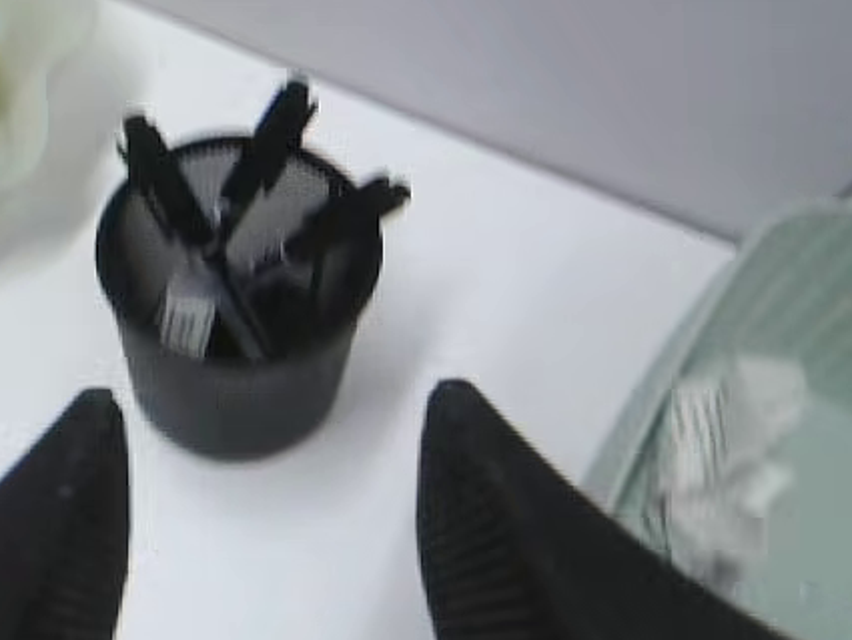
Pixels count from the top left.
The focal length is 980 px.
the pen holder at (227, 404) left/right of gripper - left
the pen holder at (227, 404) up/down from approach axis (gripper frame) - down: 0.09 m
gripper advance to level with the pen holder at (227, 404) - 0.15 m
